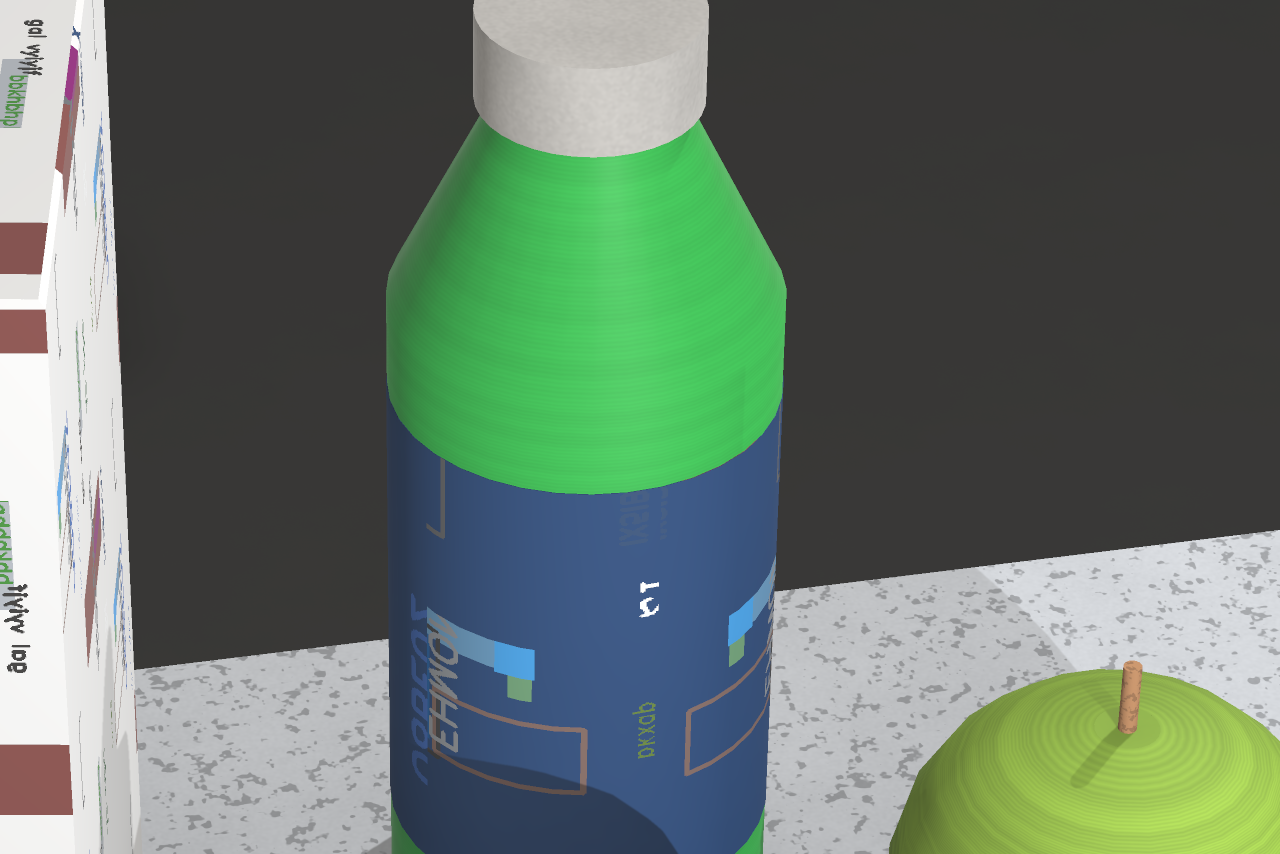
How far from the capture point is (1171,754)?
0.686 meters

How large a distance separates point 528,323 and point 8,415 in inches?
4.38

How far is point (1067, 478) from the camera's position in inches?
90.27

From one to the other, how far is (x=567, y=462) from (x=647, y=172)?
0.129 feet

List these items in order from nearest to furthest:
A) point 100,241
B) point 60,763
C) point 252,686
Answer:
point 60,763 < point 100,241 < point 252,686

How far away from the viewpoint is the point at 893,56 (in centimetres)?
258.1

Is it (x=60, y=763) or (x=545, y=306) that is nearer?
(x=60, y=763)

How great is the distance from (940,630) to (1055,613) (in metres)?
0.018

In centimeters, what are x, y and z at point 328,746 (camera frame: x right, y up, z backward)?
(-4.6, -4.7, -77.7)

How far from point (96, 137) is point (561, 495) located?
81mm

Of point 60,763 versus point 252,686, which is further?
point 252,686

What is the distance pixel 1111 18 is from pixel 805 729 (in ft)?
6.106

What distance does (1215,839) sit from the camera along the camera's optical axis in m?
0.680

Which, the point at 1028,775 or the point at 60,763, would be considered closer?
the point at 60,763

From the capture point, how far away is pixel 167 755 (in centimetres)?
77.5

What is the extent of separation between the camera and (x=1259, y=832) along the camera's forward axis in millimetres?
684

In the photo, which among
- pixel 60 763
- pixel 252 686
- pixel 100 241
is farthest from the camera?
pixel 252 686

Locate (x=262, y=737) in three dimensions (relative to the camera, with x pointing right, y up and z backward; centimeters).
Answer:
(-5.6, -4.6, -77.9)

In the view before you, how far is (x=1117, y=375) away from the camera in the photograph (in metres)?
2.359

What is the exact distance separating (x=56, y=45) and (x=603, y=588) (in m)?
0.120

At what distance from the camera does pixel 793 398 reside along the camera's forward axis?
233.9 cm

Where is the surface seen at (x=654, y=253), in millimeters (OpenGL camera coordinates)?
(2, 22, -672)

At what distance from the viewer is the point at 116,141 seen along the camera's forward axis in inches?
98.56
